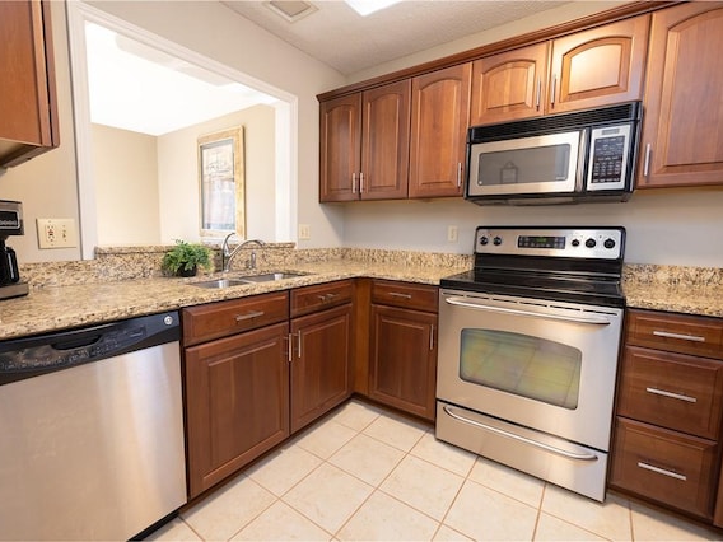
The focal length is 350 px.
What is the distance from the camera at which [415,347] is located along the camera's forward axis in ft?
6.51

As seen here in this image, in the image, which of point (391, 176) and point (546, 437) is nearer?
point (546, 437)

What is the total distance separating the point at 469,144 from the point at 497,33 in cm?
79

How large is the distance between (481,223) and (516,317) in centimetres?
85

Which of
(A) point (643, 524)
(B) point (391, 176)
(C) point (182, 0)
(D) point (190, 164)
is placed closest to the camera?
(A) point (643, 524)

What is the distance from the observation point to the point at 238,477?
1595mm

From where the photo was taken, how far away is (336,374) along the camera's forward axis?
206 centimetres

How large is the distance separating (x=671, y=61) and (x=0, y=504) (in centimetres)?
278

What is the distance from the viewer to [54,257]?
139 centimetres

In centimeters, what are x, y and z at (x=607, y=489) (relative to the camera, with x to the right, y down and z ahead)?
(107, 95, 155)

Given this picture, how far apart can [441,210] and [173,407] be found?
6.41ft

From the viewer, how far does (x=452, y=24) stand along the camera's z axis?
2.11 metres

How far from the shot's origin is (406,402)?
6.71ft

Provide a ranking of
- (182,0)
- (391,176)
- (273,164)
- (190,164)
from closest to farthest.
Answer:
(182,0), (391,176), (273,164), (190,164)

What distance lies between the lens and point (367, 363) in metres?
2.17

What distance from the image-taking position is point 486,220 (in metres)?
2.27

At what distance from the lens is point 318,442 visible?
6.17 ft

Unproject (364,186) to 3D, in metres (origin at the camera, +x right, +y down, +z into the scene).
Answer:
(0.02, -0.58, 2.40)

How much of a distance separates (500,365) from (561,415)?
311 millimetres

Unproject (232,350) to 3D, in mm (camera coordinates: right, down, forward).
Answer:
(-540, 331, 1430)

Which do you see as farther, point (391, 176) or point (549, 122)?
point (391, 176)

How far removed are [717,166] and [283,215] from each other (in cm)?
228

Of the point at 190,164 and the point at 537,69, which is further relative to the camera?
the point at 190,164
